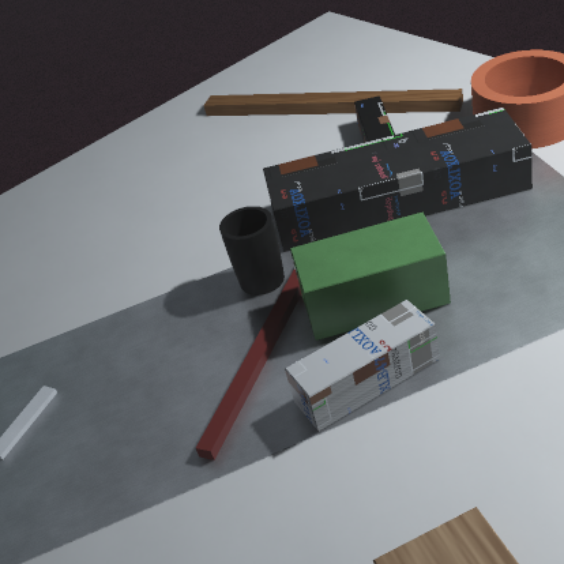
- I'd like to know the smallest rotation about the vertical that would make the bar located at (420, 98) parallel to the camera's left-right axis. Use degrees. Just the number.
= 18
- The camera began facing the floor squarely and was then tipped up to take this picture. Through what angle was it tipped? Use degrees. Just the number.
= 50
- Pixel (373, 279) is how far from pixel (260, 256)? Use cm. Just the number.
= 10
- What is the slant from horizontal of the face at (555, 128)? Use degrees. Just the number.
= 90
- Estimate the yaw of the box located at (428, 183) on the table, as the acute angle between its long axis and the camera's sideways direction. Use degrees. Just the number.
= 8
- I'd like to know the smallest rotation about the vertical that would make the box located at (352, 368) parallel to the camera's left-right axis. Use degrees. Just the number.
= 30
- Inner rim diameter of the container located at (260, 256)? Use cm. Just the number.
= 3
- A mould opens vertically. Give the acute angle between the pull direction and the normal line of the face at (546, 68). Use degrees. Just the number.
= 90
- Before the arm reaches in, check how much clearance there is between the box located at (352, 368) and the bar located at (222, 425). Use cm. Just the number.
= 4
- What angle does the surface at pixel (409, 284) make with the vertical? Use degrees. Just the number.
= 0
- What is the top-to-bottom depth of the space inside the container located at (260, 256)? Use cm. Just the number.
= 6
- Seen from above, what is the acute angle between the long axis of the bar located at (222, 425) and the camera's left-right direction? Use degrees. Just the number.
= 68
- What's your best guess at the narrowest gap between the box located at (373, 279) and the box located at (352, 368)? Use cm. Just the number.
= 2
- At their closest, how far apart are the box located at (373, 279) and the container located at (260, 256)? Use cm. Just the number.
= 2
